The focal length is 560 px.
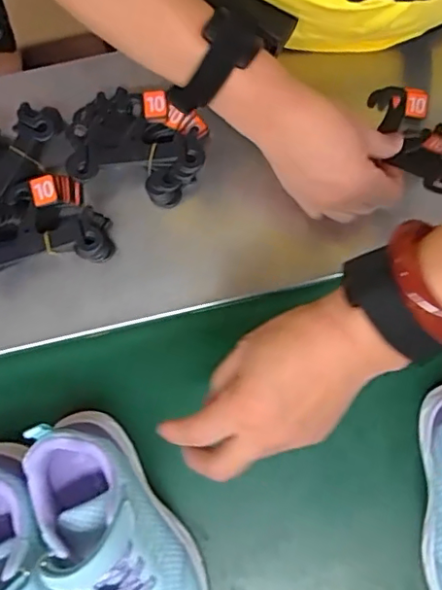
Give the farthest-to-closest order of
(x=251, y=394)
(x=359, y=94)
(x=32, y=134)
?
1. (x=359, y=94)
2. (x=32, y=134)
3. (x=251, y=394)

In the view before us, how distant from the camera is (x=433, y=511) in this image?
1.398ft

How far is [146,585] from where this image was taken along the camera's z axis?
15.54 inches

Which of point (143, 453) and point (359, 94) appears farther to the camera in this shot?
point (359, 94)

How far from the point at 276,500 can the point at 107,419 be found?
0.15 metres

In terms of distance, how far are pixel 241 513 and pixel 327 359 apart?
214 millimetres

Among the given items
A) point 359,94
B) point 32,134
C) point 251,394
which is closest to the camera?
point 251,394

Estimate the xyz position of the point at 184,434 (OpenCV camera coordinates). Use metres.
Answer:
(-0.021, 0.079, 0.332)

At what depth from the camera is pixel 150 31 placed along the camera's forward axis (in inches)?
12.43

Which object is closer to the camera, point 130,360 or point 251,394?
point 251,394

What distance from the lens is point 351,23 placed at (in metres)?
0.36

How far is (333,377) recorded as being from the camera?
30.4 cm

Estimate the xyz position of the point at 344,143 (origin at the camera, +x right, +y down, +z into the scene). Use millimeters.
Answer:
(82, -101, 359)

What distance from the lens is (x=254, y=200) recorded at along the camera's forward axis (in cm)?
50.8

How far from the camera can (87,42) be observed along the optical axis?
0.89 m

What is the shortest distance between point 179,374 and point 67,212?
0.17 m

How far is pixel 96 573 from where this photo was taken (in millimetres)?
366

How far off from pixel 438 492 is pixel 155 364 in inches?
9.25

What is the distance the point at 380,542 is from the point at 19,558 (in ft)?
0.85

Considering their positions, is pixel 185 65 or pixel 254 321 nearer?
pixel 185 65

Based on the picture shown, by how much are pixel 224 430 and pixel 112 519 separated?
0.12 meters

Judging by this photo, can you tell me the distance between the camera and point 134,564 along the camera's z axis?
390 mm

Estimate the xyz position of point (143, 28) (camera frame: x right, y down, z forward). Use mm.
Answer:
(-46, -157, 314)
